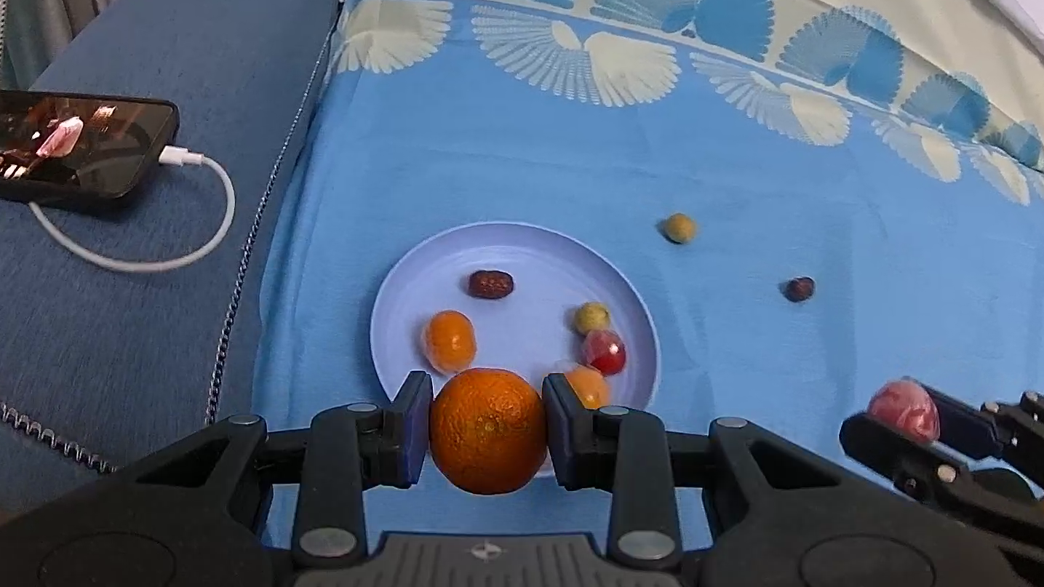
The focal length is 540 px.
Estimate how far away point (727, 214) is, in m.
0.51
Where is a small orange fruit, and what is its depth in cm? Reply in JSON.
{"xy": [449, 340], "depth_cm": 34.3}
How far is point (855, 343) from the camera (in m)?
0.42
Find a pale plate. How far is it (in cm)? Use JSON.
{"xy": [507, 249], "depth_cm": 42.2}
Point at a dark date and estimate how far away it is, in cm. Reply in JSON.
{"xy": [490, 285], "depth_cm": 38.9}
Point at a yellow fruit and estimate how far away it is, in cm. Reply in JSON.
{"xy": [679, 228], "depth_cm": 46.9}
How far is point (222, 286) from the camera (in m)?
0.30
